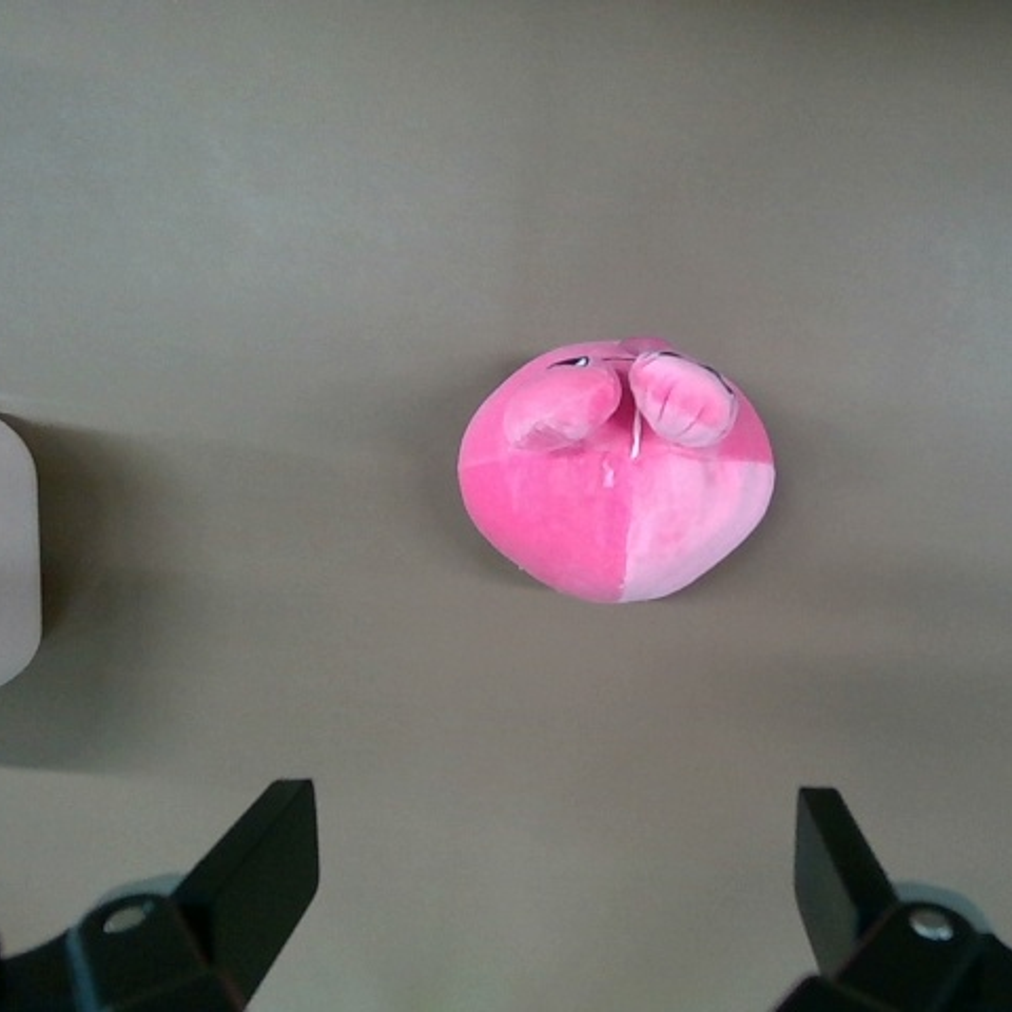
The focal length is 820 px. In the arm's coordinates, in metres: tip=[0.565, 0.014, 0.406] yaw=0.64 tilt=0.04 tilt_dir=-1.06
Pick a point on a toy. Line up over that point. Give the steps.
Toy: pixel (618, 471)
Spot straight below the gripper: (596, 539)
Gap right in the picture ≈ 0.012 m
Gap up in the picture ≈ 0.038 m
Picture right, in the arm's axes = (cos(yaw), sin(yaw)) = (cos(0.64), sin(0.64)) = (0.802, 0.597)
Picture up, in the arm's axes = (-sin(yaw), cos(yaw)) = (-0.597, 0.802)
Move = gap right · picture right + gap up · picture up = 0.012 · (0.802, 0.597) + 0.038 · (-0.597, 0.802) = (-0.013, 0.038) m
Target = tip + move = (0.565, 0.014) + (-0.013, 0.038) = (0.552, 0.052) m
Length of the move = √((-0.013)² + 0.038²) = 0.040 m
Already lined up (within 0.02 m)? 0.040 ≥ 0.02, so no
